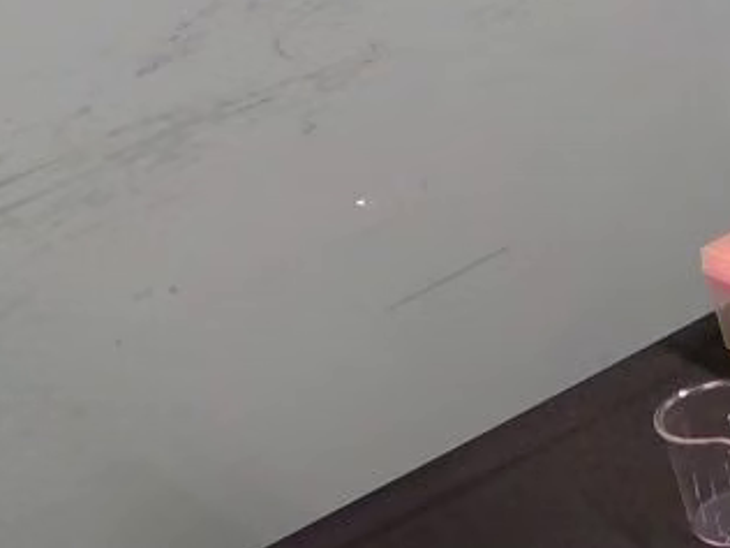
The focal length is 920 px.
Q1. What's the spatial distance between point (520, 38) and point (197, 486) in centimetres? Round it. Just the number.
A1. 42

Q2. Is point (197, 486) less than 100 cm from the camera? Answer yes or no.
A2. Yes.

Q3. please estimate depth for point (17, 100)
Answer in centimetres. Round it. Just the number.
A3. 61

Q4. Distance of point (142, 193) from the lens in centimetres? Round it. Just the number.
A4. 65

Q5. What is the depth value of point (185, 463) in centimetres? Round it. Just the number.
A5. 70

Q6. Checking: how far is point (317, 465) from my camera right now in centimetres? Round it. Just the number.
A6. 73

